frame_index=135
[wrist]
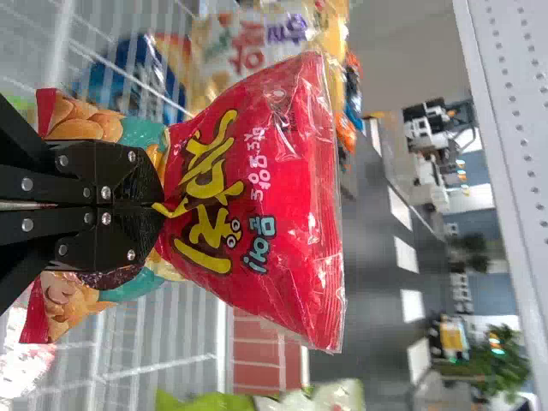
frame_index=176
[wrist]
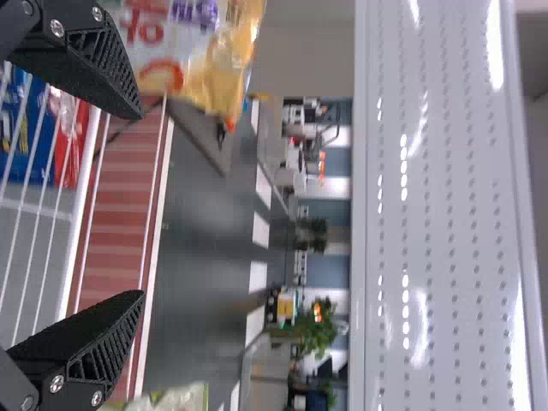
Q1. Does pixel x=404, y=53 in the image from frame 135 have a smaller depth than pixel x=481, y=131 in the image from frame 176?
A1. no

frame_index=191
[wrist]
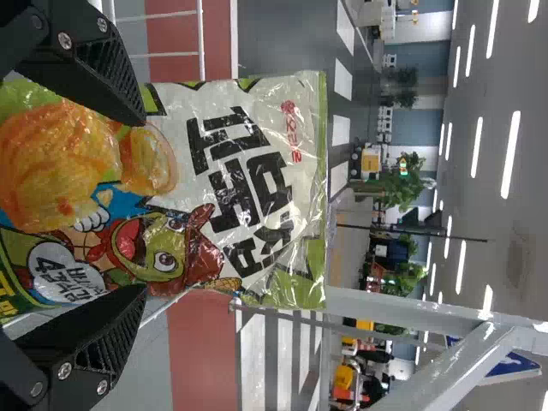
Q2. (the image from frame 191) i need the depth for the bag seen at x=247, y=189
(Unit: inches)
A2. 7.1

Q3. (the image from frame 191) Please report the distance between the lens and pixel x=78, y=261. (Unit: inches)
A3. 6.7

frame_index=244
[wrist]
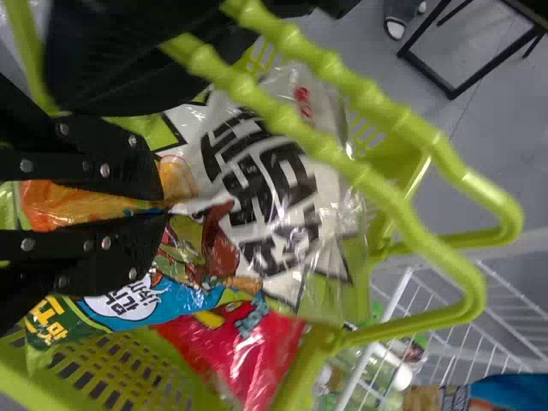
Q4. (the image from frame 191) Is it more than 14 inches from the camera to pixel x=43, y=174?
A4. no

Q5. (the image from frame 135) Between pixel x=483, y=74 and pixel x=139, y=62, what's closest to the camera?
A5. pixel x=483, y=74

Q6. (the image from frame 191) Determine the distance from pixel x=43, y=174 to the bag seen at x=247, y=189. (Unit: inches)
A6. 4.0

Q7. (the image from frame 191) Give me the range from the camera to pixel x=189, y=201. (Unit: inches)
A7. 7.0

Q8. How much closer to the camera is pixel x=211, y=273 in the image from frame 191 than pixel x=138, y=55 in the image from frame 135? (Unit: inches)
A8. 12.2

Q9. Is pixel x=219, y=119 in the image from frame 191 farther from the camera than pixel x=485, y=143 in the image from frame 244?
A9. no

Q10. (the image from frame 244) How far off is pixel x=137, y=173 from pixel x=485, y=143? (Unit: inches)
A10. 75.7

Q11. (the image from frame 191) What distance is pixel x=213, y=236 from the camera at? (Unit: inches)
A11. 7.0

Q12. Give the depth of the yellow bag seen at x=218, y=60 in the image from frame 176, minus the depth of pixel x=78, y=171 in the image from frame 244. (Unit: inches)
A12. 11.8

